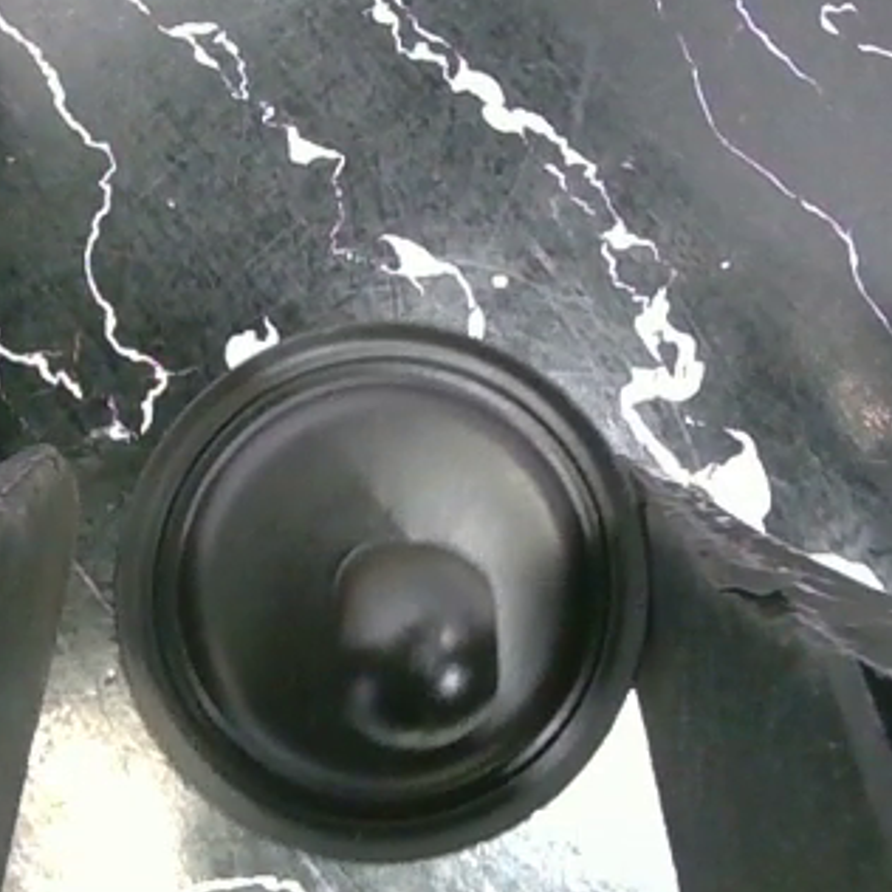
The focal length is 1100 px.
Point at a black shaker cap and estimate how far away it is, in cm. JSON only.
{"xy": [385, 588], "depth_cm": 11.2}
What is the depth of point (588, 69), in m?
0.244
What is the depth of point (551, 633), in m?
0.123
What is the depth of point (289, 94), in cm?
24.0
